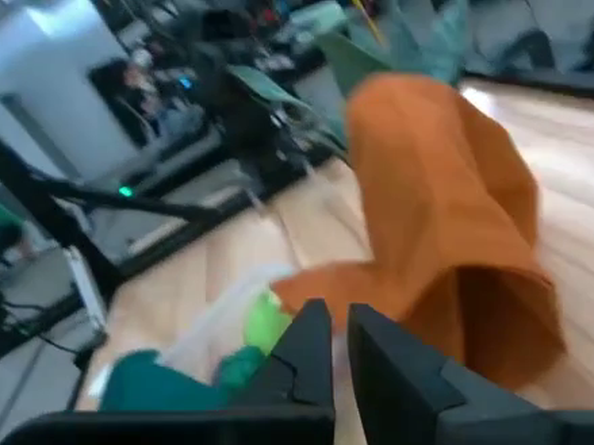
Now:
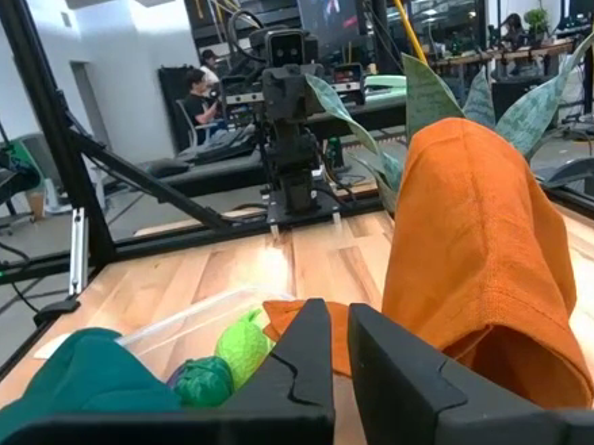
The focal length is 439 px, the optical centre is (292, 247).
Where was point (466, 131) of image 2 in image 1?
[391, 91]
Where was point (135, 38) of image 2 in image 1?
[53, 48]
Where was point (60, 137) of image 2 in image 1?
[24, 187]
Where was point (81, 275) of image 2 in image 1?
[99, 307]
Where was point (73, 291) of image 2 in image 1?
[98, 324]
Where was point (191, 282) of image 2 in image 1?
[199, 279]
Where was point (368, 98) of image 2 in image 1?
[297, 39]
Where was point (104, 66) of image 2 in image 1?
[34, 91]
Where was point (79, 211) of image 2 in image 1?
[72, 251]
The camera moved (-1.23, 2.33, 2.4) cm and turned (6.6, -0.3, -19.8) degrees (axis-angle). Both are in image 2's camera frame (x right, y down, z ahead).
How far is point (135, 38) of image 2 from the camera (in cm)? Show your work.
Match in image 1: (53, 48)
Lens distortion: small
Corrected for the turn = (53, 48) rotated by (-6.6, 0.3, 19.8) degrees = (137, 42)
Disparity in y = 42 - 38 = 4 px, too small to triangulate
Depth by eye ≈ 445.9 cm
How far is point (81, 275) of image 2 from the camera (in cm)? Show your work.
Match in image 1: (99, 307)
Lens distortion: small
Corrected for the turn = (99, 307) rotated by (-6.6, 0.3, 19.8) degrees = (81, 288)
Disparity in y = 288 - 275 = 13 px
Pixels from centre = 288 - 247 = 41 px
Depth = (focal length * move down - pixels from centre * move ahead) / disparity = (439 * 2.33 - 41 * 2.4) / 13 = (1022.87 - 98.4) / 13 = 924.47 / 13 = 71.1 cm
